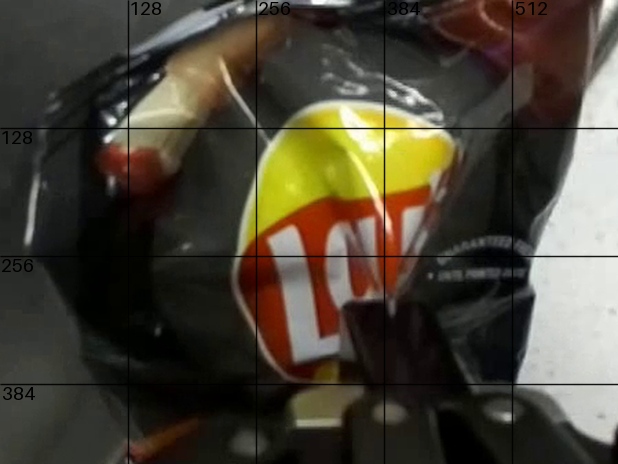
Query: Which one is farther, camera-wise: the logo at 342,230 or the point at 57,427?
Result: the point at 57,427
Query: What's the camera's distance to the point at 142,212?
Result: 170 mm
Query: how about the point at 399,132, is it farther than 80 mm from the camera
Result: yes
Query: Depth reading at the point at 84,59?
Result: 395 mm
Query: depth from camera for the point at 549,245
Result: 303 mm
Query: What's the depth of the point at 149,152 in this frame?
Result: 168 mm
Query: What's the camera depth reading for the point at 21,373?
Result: 424 mm
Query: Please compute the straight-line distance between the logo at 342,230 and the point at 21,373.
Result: 297 mm
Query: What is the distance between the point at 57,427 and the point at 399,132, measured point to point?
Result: 305 mm
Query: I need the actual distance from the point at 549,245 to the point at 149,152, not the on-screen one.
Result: 167 mm
